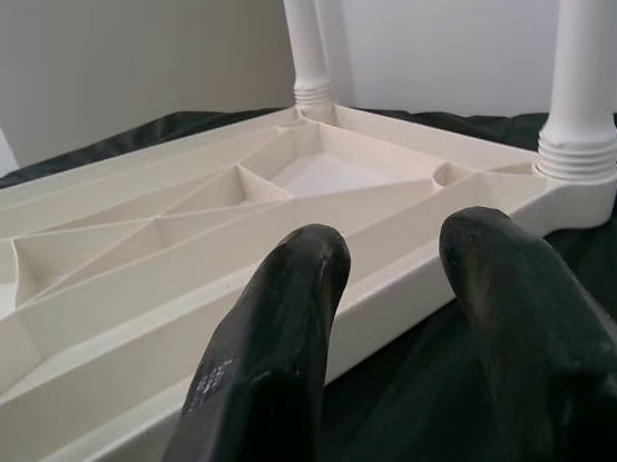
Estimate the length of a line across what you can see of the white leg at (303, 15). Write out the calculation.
True span ≈ 2.8 cm
Endpoints: (286, 18), (315, 13)
Span in the image = √((315 − 286)² + (18 − 13)²) = 29 px
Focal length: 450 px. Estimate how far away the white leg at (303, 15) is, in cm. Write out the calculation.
Depth = focal length × true span ÷ span in the image = 450 × 2.8 ÷ 29 = 43.4 cm
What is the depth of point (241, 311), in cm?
6.8
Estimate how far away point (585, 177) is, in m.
0.236
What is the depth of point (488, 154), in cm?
28.0
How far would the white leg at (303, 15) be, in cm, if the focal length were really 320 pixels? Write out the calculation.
Depth = focal length × true span ÷ span in the image = 320 × 2.8 ÷ 29 = 30.9 cm
